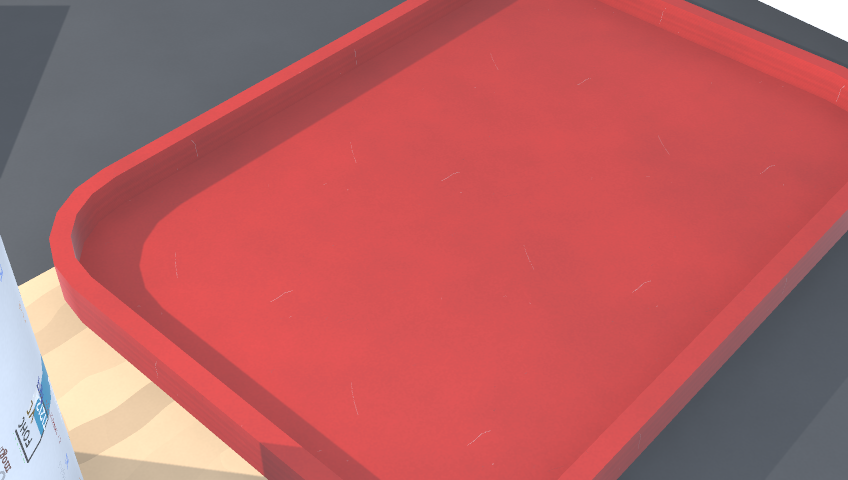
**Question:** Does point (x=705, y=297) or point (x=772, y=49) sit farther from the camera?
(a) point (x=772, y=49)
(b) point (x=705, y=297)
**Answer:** a

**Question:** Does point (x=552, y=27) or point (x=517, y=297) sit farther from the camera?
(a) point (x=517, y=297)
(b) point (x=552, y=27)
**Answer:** b

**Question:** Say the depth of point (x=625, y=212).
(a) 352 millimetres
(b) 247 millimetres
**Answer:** a

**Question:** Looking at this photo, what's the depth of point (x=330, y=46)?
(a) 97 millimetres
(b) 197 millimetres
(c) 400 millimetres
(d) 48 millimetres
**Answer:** c

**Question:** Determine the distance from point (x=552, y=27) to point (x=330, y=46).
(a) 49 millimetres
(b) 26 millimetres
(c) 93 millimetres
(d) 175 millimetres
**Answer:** c

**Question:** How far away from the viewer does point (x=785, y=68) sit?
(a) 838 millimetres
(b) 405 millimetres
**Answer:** b

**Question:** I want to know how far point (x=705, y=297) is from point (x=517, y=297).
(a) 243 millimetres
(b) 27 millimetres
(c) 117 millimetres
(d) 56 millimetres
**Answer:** d

